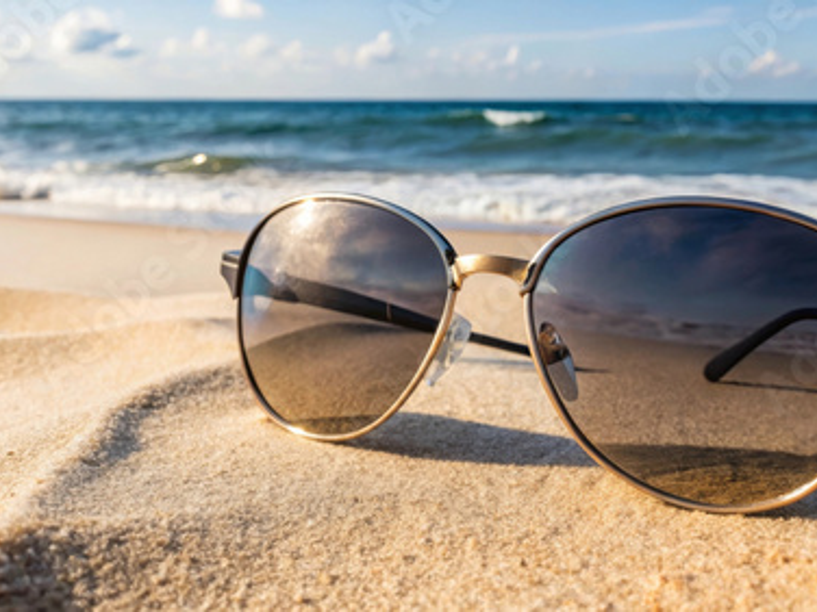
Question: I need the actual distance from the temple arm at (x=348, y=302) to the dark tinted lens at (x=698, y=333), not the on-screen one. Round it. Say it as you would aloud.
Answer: Seven centimetres.

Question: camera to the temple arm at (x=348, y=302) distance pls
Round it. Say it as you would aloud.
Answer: Twenty centimetres.

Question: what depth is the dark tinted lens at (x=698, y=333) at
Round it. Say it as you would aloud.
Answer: Seventeen centimetres.

